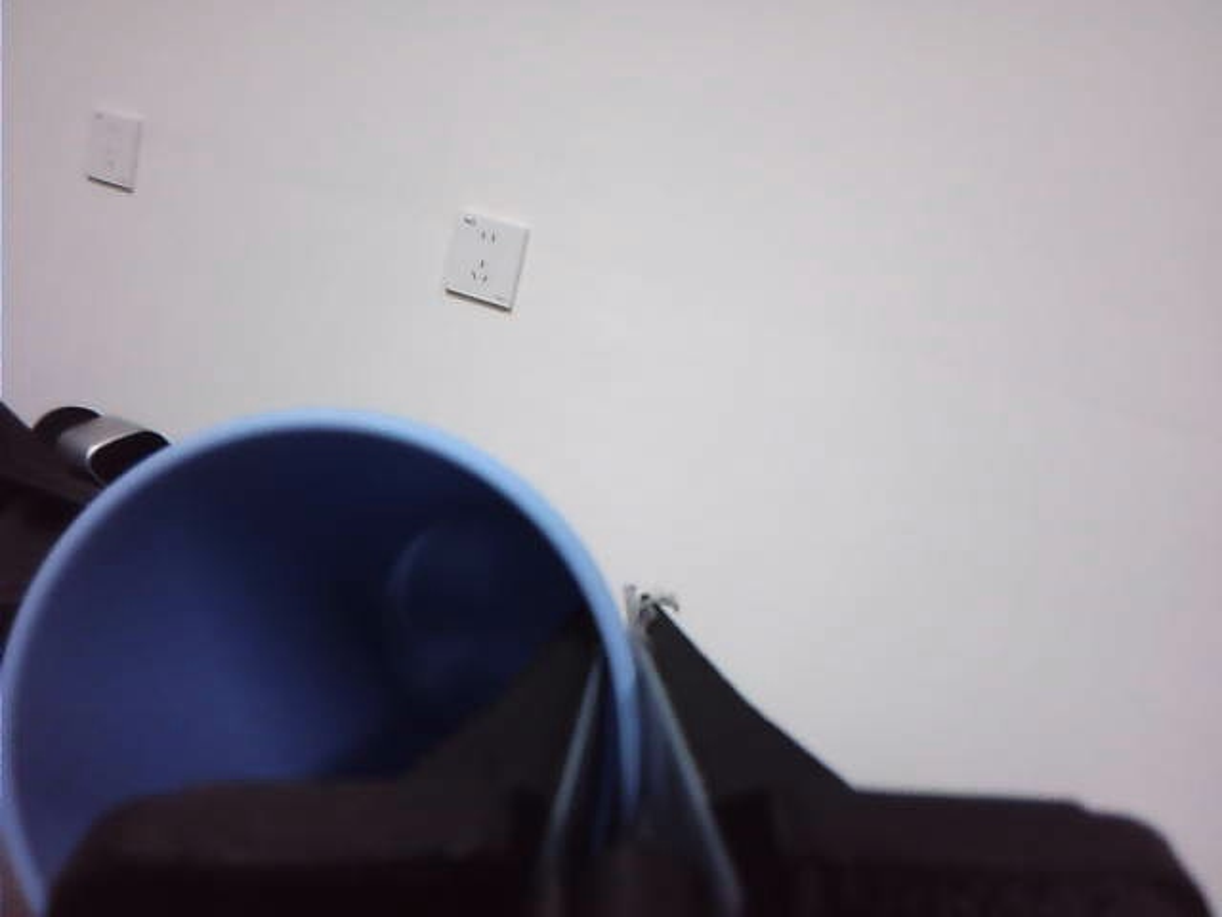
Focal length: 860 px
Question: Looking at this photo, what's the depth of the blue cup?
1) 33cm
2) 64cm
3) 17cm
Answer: 3) 17cm

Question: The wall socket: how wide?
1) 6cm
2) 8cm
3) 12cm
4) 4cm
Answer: 2) 8cm

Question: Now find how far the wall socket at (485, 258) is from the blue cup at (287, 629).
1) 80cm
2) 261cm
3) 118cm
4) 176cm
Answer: 1) 80cm

